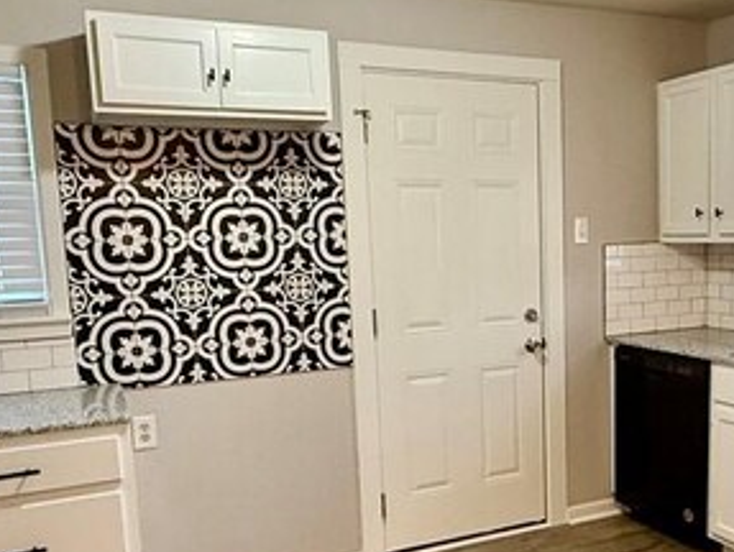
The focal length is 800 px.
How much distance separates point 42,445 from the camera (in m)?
2.41

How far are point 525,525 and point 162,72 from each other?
95.6 inches

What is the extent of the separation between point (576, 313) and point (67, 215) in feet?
6.96

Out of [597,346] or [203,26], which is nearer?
[203,26]

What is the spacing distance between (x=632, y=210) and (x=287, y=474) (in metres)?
1.98

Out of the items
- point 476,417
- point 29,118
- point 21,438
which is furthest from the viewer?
point 476,417

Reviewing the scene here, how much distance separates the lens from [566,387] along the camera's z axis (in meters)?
3.63

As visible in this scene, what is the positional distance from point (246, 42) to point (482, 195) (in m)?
1.18

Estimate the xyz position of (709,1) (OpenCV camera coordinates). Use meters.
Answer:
(1.53, -1.23, 3.42)

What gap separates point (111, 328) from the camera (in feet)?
9.86

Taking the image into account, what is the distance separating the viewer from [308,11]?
3199 millimetres

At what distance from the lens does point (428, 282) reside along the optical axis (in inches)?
134

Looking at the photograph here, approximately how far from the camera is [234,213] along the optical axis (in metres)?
3.09

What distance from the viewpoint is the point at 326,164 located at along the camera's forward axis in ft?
10.5

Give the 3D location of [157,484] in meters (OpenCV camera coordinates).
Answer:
(-0.75, 0.77, 3.09)

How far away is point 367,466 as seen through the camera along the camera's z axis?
3.33 metres

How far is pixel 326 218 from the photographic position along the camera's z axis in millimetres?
3206

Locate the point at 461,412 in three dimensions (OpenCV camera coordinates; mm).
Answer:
(428, 605, 3491)

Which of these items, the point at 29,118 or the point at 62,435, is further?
the point at 29,118

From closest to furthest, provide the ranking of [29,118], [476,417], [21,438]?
[21,438], [29,118], [476,417]

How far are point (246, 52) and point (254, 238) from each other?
679 millimetres

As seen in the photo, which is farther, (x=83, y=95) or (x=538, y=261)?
(x=538, y=261)

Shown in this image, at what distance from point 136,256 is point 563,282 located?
1800 millimetres
